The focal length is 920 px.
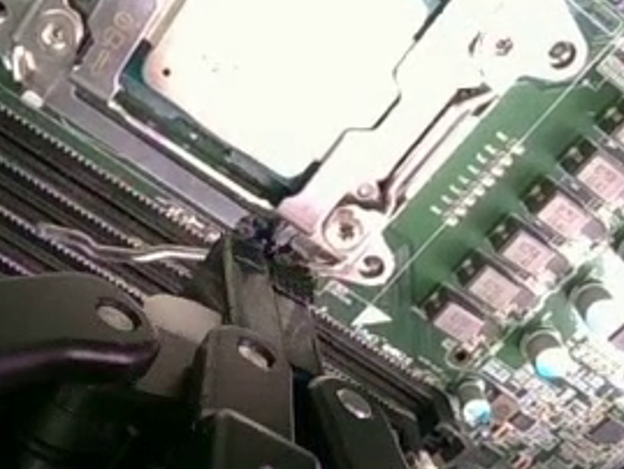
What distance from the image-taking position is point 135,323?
0.11 meters

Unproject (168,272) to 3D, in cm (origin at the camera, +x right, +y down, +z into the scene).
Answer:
(-3.2, 0.8, 20.1)

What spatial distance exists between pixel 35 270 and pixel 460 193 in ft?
0.30

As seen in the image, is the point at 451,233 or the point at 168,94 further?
the point at 451,233

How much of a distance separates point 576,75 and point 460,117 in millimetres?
24

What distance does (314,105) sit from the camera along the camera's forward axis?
182 millimetres

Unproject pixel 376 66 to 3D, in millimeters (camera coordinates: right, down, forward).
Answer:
(11, -31, 180)

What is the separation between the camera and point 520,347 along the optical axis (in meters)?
0.22

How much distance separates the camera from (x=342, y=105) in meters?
0.18

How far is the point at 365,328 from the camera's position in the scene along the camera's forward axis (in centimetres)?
21.2

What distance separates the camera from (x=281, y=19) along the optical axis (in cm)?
17.4

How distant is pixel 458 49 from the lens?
180mm

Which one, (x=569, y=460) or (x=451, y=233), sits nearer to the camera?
(x=451, y=233)

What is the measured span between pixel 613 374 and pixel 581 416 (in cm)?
1.3

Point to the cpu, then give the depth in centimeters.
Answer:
[288,12], 17.4 centimeters

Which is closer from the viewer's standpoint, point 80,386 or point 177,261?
point 80,386

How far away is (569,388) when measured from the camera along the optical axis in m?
0.22

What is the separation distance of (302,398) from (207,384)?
0.02 meters
